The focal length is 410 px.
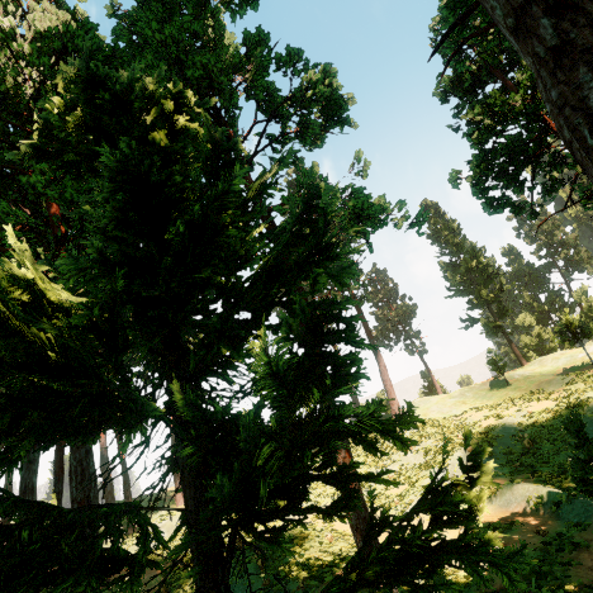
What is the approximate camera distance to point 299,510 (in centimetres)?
406

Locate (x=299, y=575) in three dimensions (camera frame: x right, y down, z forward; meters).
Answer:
(0.13, 9.66, 15.27)

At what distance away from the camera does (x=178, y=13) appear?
516 inches

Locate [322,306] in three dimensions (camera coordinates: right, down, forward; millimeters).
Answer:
(228, 63, 3526)

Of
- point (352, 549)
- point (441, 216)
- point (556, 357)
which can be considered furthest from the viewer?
point (441, 216)

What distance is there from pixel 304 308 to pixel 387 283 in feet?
202

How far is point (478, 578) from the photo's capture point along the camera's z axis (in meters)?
4.34

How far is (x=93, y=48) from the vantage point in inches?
510

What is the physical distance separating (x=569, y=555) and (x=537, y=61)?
1542 cm

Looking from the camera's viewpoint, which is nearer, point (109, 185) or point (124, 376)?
point (109, 185)

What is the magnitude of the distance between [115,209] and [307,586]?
49.5ft

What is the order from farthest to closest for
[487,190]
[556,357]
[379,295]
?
[379,295], [556,357], [487,190]

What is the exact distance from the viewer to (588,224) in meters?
70.6

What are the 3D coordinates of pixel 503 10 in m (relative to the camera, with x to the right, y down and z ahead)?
(1.69, -2.34, 3.07)

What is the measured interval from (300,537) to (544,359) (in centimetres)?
3951

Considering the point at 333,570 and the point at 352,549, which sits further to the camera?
the point at 352,549

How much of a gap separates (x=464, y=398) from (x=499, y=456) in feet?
56.6

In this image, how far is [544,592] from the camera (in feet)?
35.7

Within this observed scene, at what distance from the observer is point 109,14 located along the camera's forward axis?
16.0 metres

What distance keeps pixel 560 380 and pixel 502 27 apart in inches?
1426

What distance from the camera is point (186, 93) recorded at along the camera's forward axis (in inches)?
197

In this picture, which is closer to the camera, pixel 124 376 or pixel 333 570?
pixel 124 376

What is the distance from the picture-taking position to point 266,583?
15.9 metres
